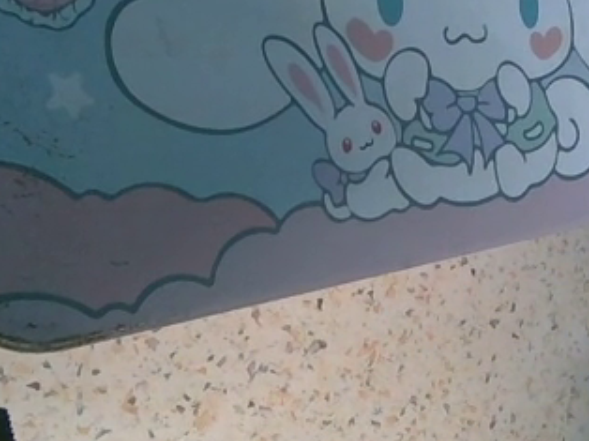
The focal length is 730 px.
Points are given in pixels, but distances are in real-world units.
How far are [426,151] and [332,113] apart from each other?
2.1 centimetres

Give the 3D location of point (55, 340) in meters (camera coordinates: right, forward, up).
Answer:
(-0.030, 0.097, -0.015)

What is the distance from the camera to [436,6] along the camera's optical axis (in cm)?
12.5

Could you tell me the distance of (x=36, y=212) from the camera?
9.4cm

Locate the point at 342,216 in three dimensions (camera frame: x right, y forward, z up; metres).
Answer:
(0.008, 0.119, 0.001)

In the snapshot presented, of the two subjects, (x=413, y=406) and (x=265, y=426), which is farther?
(x=413, y=406)

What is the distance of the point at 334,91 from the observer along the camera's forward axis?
0.116m

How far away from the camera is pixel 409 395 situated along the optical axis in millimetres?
228

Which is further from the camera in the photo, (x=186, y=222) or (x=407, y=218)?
(x=407, y=218)

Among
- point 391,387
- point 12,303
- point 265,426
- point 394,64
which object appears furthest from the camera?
point 391,387

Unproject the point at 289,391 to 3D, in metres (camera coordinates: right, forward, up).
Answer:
(-0.001, 0.205, -0.047)

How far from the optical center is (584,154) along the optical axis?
0.491 feet

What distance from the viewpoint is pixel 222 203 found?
0.108m

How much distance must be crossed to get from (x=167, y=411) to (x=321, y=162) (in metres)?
0.097

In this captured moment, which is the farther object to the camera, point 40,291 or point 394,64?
point 394,64

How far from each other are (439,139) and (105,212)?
6.0 cm

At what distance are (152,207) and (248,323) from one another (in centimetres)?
9.9

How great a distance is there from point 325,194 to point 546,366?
17.8cm

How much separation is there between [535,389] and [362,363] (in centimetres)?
8.0

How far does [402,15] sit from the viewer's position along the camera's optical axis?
122 millimetres

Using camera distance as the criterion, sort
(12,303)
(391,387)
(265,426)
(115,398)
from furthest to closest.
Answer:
(391,387)
(265,426)
(115,398)
(12,303)

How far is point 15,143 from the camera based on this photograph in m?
0.093

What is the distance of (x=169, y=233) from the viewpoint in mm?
104
